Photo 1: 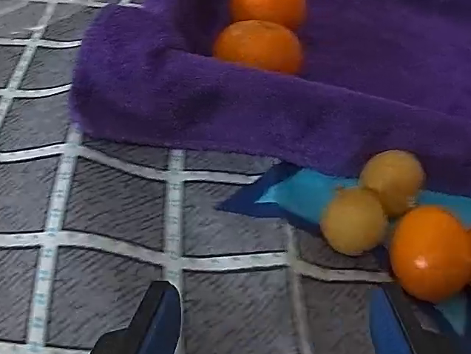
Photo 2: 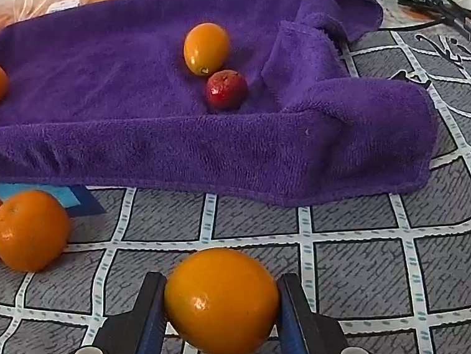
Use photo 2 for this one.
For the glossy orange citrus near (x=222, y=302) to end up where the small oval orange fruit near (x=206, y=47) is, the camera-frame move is 0.01 metres to the left, 0.12 metres up and 0.14 metres forward.
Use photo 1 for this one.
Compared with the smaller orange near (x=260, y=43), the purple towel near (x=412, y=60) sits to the right in the photo.
